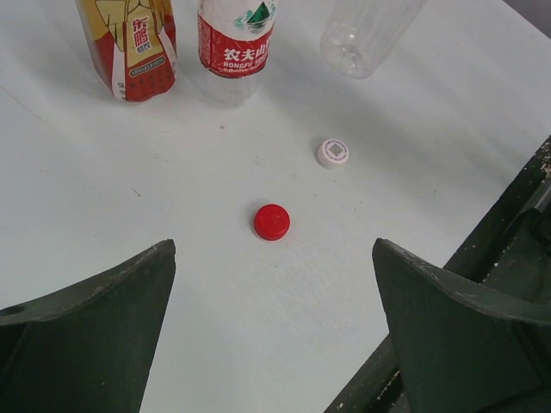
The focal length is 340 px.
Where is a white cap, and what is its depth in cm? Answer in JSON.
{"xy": [331, 152], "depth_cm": 33.6}
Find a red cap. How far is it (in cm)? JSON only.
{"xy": [272, 219], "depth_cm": 29.5}
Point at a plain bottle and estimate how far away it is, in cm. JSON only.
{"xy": [364, 29], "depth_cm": 43.5}
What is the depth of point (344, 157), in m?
0.337
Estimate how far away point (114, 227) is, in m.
0.275
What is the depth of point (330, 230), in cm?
31.5
